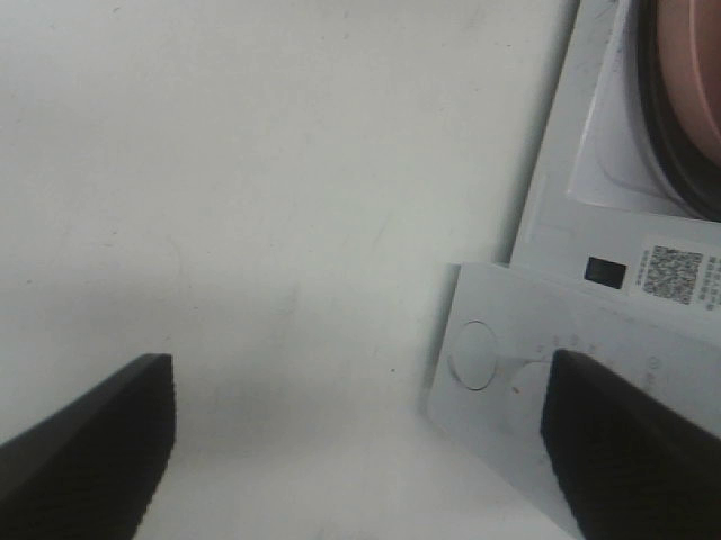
gripper to the dial: go left or go right?

right

In this picture, how far from the camera is the dial (centimeters)?

29.7

